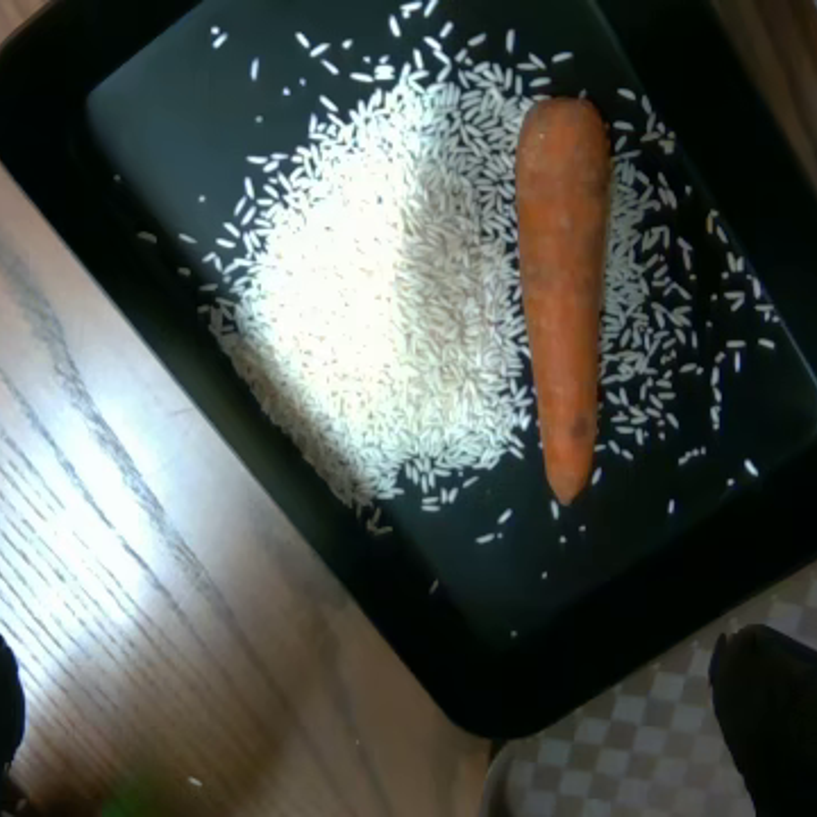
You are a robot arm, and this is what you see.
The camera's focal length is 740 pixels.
What does the orange carrot measure across? Tell me briefly. -> Somewhere near 24 millimetres.
What is the distance between the camera and the orange carrot? Tell me briefly. -> 218 millimetres.
Give an estimate of the overall length of the orange carrot. Tell me briefly. -> I'd say 125 millimetres.
